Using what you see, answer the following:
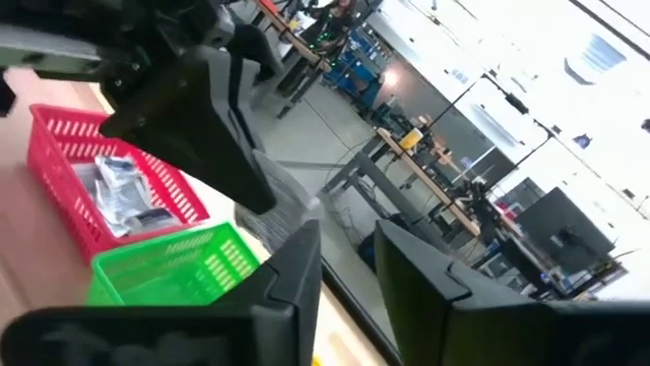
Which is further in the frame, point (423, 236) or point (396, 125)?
point (396, 125)

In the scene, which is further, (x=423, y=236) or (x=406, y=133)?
(x=406, y=133)

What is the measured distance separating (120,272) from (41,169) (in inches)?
4.99

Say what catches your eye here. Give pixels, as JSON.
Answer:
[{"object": "red bin", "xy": [60, 142]}]

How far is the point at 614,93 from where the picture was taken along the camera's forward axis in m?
3.108

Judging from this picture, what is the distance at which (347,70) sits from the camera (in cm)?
444.3

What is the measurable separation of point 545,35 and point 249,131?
4.004 metres

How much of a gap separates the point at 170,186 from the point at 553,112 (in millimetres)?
4076

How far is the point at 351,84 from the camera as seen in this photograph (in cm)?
447.3

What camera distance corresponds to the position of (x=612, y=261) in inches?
100.37

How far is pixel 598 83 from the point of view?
3.150 metres

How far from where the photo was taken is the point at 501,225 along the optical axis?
315.9 centimetres

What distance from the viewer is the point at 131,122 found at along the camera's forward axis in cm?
13.6

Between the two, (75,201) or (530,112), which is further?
(530,112)

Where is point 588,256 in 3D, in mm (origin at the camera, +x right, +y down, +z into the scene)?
(2141, 623, 2647)

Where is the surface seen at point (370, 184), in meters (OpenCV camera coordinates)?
(0.477, 0.048, 3.439)

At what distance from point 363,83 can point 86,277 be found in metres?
4.400

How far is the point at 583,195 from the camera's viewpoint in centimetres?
334.9
